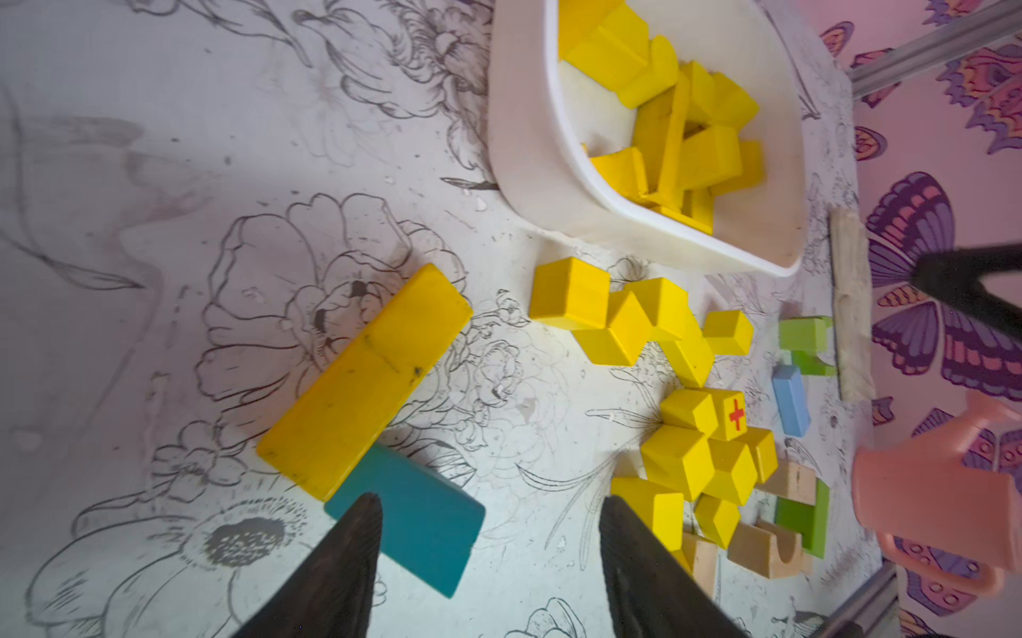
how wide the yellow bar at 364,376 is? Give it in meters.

0.031 meters.

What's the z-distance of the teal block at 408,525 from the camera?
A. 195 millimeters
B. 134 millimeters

B. 134 millimeters

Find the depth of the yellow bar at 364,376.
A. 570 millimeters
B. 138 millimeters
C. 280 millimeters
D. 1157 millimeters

B. 138 millimeters

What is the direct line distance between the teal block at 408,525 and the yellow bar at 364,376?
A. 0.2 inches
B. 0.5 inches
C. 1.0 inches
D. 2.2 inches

D. 2.2 inches

